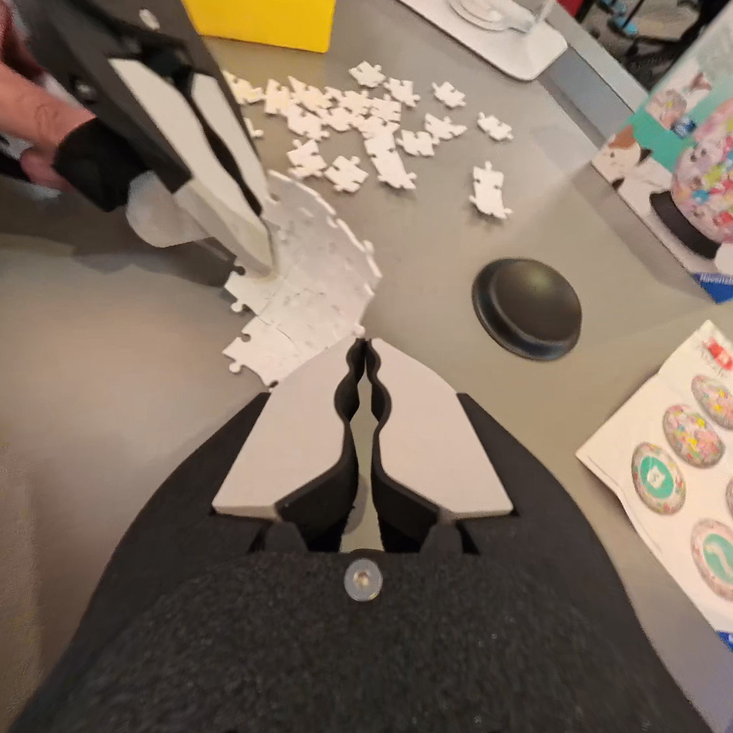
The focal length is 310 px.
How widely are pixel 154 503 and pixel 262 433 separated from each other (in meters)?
0.03

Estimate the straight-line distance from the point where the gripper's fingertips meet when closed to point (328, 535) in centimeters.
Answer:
9.9

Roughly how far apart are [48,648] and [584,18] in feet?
11.24

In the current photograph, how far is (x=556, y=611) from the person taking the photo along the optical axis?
0.05 metres

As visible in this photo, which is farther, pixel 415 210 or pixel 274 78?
pixel 274 78

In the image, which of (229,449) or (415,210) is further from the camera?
(415,210)

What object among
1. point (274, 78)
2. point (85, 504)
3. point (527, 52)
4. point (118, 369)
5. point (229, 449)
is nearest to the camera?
point (229, 449)

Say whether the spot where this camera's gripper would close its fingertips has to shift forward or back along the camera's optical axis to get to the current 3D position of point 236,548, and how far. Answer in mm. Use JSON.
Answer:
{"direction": "back", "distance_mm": 87}

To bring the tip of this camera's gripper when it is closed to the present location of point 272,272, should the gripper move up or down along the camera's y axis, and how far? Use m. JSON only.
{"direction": "up", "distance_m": 0.045}

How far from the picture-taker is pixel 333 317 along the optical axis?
0.568ft

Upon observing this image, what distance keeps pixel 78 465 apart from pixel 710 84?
19.67 inches

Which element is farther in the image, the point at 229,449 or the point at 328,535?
the point at 328,535

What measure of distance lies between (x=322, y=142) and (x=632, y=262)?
11.79 inches

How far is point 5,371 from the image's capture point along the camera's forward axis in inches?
6.08

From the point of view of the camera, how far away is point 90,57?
105 millimetres

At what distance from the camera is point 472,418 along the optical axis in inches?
3.39

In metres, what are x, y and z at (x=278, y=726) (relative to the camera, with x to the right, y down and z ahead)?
(-0.010, 0.042, 0.036)

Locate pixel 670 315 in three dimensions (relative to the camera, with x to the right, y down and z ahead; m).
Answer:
(0.265, -0.044, 0.269)

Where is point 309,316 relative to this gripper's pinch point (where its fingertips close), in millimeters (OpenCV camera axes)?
(-33, -19, 37)

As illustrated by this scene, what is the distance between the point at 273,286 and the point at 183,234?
50mm

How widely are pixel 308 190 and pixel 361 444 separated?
0.14m

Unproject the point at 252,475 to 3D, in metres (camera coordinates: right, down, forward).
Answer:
(-0.026, 0.025, 0.069)

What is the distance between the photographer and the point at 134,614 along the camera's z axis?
0.157 feet

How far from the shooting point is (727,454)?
8.69 inches

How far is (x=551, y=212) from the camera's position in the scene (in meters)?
0.29

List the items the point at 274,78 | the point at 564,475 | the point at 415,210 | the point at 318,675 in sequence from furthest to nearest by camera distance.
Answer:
1. the point at 274,78
2. the point at 415,210
3. the point at 564,475
4. the point at 318,675

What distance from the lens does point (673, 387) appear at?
0.23 m
